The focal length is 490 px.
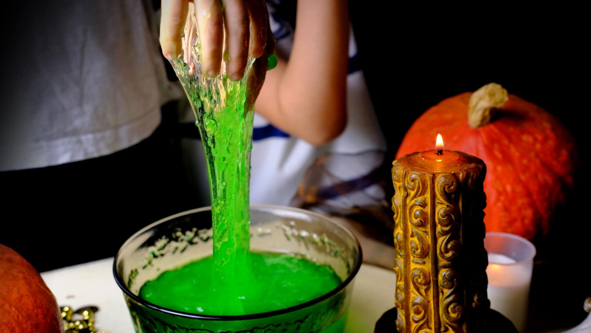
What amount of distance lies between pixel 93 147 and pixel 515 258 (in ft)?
2.71

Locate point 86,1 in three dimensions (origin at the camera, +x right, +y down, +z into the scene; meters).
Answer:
(-0.43, -0.34, 1.01)

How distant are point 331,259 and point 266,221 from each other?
0.11 meters

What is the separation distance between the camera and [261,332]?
0.49 meters

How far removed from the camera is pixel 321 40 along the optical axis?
3.16 feet

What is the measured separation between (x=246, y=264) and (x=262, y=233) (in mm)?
119

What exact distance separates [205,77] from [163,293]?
296 mm

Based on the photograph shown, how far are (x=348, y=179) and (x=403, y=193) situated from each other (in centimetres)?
79

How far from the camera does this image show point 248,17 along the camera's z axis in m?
0.43

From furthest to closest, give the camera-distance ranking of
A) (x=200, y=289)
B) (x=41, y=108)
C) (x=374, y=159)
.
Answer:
1. (x=374, y=159)
2. (x=41, y=108)
3. (x=200, y=289)

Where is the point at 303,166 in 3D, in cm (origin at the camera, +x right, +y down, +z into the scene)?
(2, 0, 128)

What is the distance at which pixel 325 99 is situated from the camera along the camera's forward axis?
1029 millimetres

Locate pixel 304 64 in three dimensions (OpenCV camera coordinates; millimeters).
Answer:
(19, -208, 1007)

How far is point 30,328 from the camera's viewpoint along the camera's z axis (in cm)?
48

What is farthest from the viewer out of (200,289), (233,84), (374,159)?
(374,159)

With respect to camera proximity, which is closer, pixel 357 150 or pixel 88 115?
pixel 88 115

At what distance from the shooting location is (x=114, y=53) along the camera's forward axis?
1.06 metres

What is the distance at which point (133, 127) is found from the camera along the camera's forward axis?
3.55 ft

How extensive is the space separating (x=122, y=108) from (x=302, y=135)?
40 centimetres

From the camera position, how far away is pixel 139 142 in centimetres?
116

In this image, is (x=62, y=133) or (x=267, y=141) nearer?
(x=62, y=133)

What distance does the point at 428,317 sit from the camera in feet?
1.50

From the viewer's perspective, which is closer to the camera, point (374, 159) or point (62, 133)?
point (62, 133)
